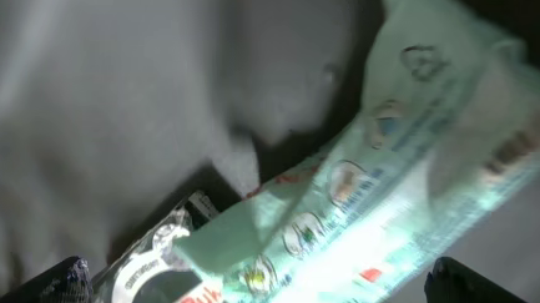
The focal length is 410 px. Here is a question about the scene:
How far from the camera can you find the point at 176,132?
0.503ft

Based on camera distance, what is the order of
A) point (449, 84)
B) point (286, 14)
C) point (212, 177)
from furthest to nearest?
1. point (212, 177)
2. point (286, 14)
3. point (449, 84)

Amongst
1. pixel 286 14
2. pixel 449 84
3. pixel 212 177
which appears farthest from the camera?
pixel 212 177

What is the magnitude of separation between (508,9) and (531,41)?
1.2 centimetres

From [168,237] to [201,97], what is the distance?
51mm

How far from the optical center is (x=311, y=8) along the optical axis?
133mm

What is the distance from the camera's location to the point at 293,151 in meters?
0.148

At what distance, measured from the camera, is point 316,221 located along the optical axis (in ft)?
0.387

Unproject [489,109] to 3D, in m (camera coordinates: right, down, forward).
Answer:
(0.055, -0.011, 0.104)

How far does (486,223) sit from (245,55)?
0.102 metres

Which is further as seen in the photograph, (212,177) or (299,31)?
(212,177)

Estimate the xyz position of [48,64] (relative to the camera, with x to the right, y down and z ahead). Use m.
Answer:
(-0.087, -0.034, 0.153)

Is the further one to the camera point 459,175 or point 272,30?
point 272,30

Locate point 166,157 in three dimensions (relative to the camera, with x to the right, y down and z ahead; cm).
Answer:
(-4.1, 0.2, 15.7)

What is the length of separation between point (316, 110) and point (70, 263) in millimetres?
90

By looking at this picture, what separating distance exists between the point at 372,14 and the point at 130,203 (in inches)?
4.63

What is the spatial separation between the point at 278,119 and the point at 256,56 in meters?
0.023

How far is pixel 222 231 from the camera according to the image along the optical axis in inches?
4.99

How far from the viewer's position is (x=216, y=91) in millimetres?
146

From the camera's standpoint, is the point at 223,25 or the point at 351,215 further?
the point at 223,25

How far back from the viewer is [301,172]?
13.4cm

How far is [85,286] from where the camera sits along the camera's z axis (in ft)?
0.315

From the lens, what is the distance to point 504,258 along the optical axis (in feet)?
0.477
